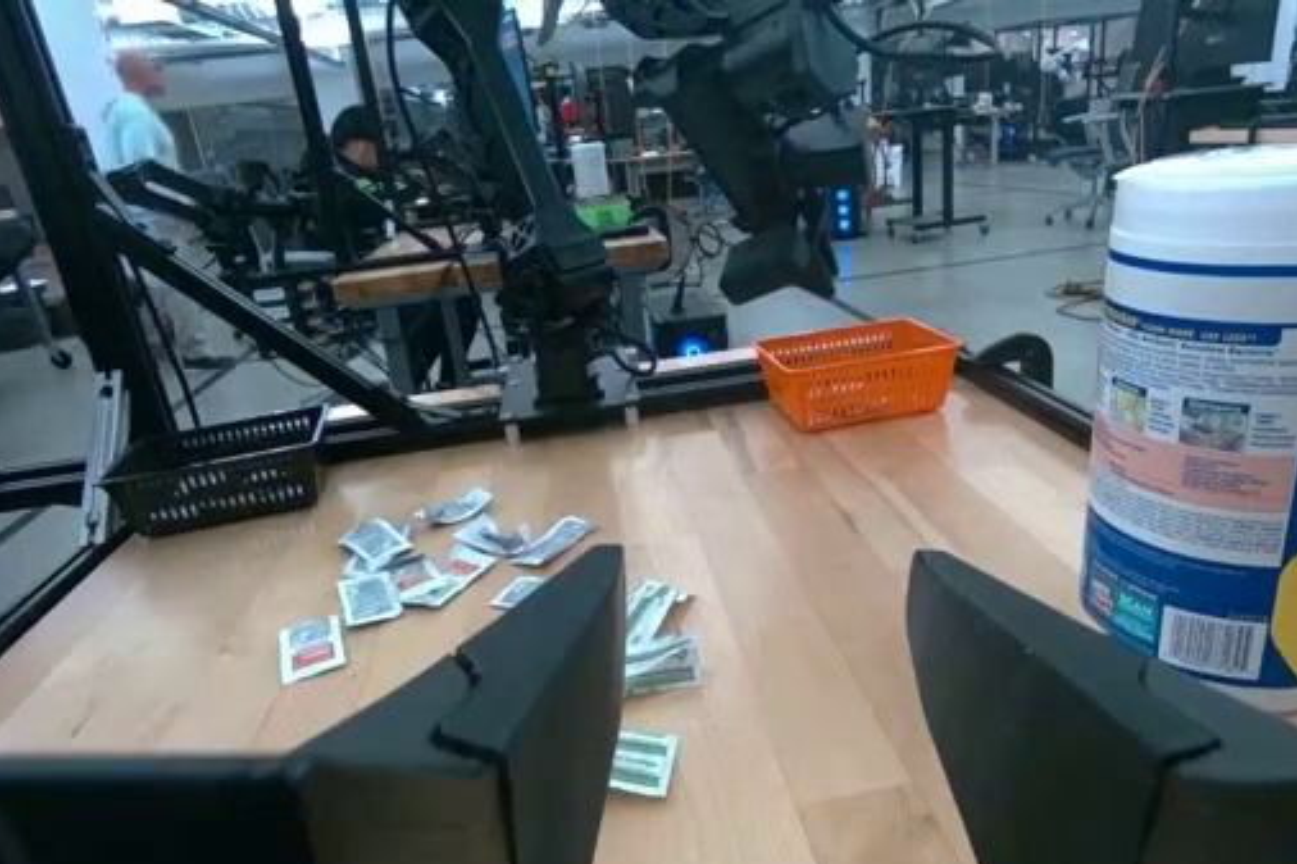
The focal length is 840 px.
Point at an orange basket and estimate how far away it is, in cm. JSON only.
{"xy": [859, 373], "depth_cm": 68.0}
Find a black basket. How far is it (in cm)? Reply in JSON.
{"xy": [229, 473], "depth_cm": 62.6}
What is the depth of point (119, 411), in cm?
67.1
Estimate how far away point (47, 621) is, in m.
0.515
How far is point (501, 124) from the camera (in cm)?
68.4
